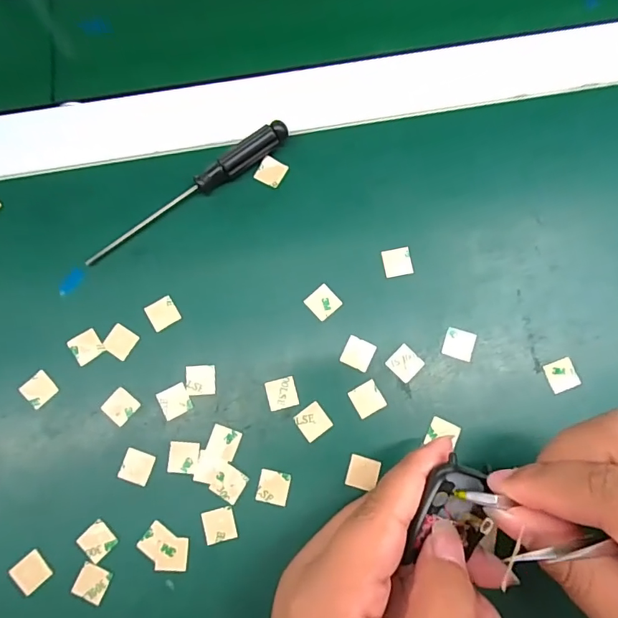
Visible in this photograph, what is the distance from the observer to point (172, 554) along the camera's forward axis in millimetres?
233

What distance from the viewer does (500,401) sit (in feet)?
0.811

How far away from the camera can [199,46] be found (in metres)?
0.424

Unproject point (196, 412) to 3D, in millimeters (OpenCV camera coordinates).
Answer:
(-59, 55, 248)

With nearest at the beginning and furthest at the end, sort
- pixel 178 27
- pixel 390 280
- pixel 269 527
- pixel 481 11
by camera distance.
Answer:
1. pixel 269 527
2. pixel 390 280
3. pixel 481 11
4. pixel 178 27

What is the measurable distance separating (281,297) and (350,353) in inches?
1.92

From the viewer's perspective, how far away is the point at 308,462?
24.2 cm

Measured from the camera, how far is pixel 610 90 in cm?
28.3

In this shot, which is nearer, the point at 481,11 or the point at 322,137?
the point at 322,137

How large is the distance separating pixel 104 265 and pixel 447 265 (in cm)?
19.2

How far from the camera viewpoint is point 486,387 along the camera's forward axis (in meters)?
0.249

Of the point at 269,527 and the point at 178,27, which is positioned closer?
the point at 269,527

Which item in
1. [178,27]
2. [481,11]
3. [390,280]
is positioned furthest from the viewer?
[178,27]

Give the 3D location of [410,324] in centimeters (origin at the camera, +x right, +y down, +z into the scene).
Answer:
(5.5, 0.8, 25.5)

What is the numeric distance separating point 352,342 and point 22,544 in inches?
7.75

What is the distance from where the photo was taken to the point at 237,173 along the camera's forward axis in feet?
0.879

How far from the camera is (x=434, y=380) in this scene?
0.249 metres

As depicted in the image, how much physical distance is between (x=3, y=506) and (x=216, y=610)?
0.395ft

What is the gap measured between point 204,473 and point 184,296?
9.5 centimetres

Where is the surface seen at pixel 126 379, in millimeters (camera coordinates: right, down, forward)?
(-98, 38, 251)

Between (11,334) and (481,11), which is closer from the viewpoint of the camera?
(11,334)

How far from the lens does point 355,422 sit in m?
0.245
